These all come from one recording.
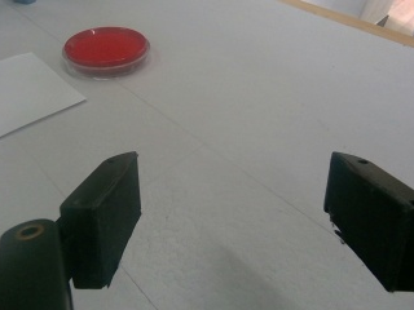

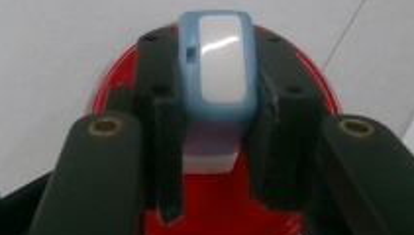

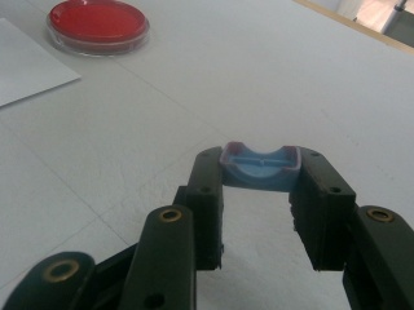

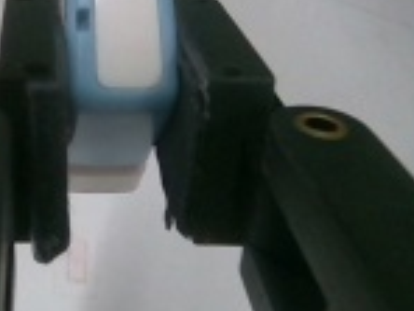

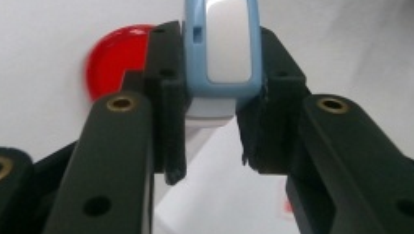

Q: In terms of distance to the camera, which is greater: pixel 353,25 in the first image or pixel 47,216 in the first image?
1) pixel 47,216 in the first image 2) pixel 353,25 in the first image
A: 2) pixel 353,25 in the first image
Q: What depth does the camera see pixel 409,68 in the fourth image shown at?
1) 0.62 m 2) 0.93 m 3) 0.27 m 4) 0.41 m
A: 3) 0.27 m
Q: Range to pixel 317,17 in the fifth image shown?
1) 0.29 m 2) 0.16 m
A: 1) 0.29 m
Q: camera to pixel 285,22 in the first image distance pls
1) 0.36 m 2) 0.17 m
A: 1) 0.36 m
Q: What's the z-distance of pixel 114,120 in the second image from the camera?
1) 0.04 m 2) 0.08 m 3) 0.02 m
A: 2) 0.08 m
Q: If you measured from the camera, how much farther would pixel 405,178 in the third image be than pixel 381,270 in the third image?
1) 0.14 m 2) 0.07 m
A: 1) 0.14 m
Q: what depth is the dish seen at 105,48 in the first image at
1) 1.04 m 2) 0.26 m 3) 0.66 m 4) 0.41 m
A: 2) 0.26 m
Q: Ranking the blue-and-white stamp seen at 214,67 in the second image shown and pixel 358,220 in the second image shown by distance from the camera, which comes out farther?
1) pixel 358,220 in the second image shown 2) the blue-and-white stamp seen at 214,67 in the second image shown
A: 2) the blue-and-white stamp seen at 214,67 in the second image shown
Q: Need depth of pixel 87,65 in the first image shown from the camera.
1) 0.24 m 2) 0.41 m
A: 1) 0.24 m
